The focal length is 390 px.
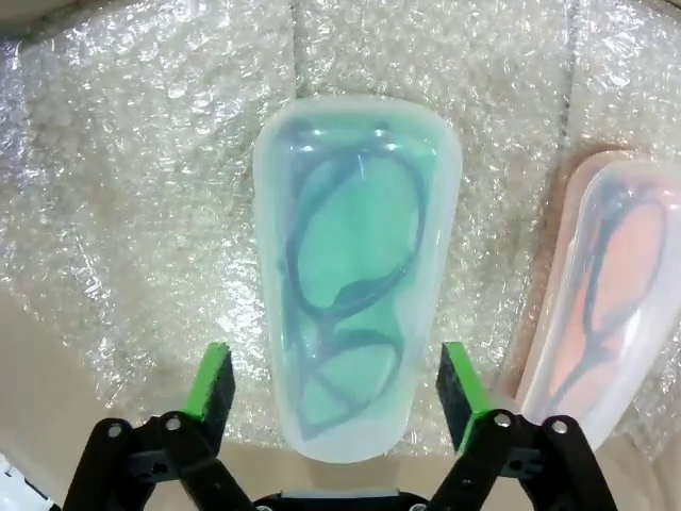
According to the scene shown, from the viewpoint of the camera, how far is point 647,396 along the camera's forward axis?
163 millimetres

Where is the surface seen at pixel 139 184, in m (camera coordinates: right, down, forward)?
(-0.081, -0.031, 0.138)

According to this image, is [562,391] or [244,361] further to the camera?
[244,361]

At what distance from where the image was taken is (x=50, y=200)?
14.0 centimetres

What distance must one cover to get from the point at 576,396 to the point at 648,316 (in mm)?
51

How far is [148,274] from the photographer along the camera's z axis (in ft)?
0.53

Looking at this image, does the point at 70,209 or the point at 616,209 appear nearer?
the point at 616,209

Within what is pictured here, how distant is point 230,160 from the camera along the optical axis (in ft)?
0.43

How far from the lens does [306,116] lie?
0.12 metres

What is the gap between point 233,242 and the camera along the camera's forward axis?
150 mm

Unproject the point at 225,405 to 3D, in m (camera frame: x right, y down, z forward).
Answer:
(-0.040, 0.049, 0.122)

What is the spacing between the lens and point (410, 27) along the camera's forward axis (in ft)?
0.34

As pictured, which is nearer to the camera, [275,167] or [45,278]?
[275,167]

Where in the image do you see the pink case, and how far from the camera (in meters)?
(601, 289), 0.123 meters

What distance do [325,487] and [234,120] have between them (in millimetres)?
191

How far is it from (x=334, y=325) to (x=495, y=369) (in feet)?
0.28

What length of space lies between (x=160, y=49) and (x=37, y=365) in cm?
15.5

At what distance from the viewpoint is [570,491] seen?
68 mm

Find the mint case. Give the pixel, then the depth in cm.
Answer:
[356, 277], 14.0 cm
